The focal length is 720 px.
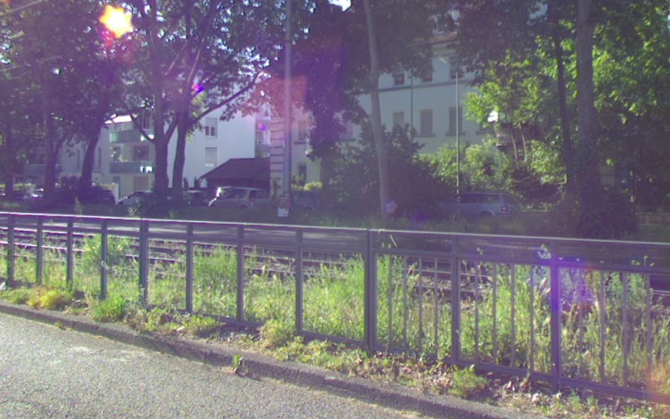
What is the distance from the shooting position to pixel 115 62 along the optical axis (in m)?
44.8

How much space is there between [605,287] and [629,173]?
34.0 meters

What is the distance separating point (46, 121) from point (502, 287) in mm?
34878

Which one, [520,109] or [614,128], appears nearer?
[614,128]

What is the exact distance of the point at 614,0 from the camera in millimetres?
19756

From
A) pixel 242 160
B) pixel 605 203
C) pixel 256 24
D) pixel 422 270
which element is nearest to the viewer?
pixel 422 270

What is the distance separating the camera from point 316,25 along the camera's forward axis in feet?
105

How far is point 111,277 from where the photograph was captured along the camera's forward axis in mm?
9714

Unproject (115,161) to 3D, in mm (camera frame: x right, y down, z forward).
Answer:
(-22108, -4734, 71994)

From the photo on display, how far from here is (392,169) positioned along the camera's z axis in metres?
27.6

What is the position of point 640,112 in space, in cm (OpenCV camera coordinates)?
(1432, -443, 3375)

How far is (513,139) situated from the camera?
1628 inches

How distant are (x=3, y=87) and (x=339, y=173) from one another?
107 feet

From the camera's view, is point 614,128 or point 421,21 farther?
point 614,128

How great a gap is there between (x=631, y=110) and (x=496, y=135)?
8856 millimetres

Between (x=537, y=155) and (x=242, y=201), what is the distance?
52.6 feet

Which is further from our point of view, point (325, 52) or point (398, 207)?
point (325, 52)

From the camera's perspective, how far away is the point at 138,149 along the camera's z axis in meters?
69.4

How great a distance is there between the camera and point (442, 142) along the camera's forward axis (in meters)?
47.3

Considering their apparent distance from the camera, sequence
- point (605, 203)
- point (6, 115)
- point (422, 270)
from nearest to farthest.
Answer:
point (422, 270) < point (605, 203) < point (6, 115)

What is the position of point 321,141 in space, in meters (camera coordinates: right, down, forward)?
(-0.60, -3.08, 33.52)

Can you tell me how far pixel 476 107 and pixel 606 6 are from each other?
1897cm

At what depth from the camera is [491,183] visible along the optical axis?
42.5 metres
